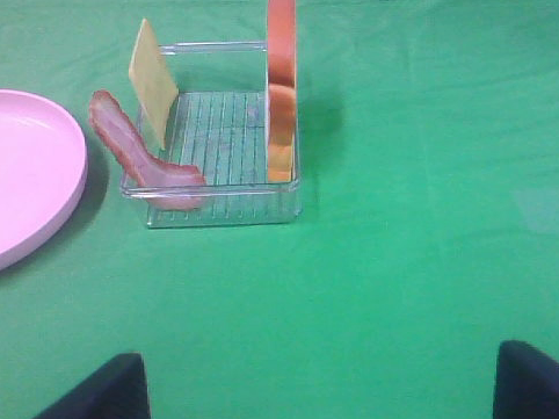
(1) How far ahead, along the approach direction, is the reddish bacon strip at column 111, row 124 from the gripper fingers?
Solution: 0.320 metres
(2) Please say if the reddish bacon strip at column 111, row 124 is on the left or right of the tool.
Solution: left
